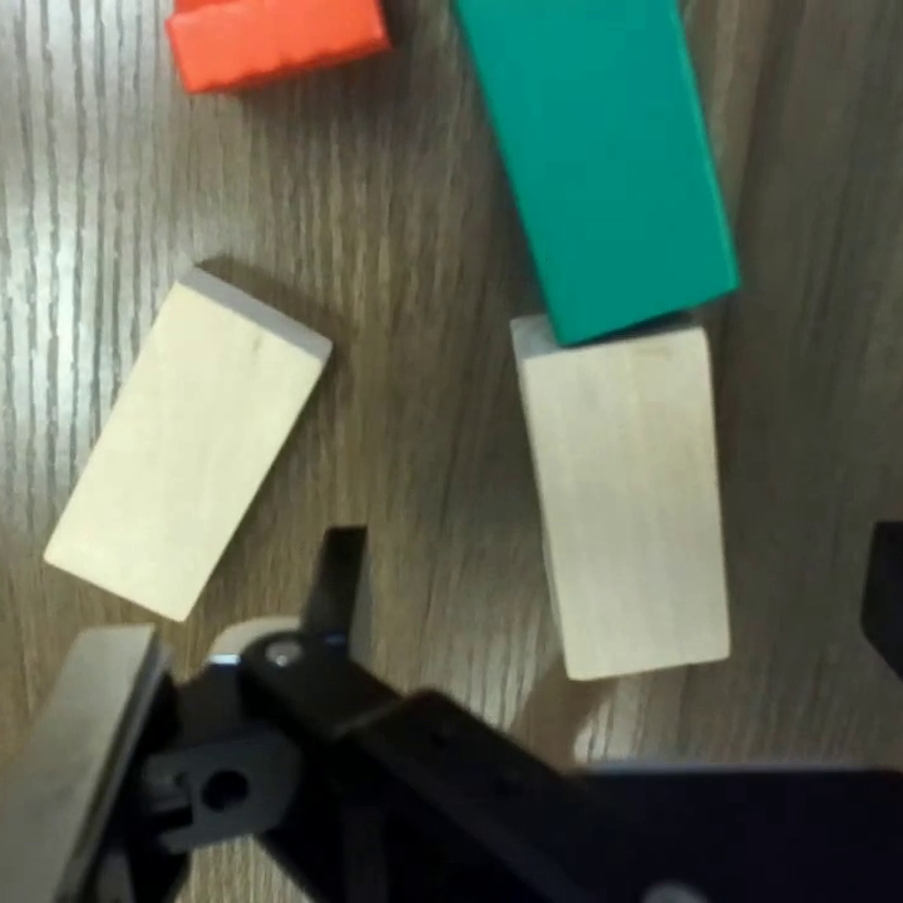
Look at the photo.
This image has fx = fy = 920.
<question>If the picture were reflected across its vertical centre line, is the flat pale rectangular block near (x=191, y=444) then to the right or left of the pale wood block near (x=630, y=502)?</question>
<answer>Right.</answer>
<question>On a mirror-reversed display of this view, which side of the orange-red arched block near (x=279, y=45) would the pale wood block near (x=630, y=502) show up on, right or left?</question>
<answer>Left.</answer>
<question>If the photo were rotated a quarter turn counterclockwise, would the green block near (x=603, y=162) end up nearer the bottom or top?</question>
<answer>Top.</answer>
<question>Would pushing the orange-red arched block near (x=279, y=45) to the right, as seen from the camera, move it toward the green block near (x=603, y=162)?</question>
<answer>Yes.</answer>
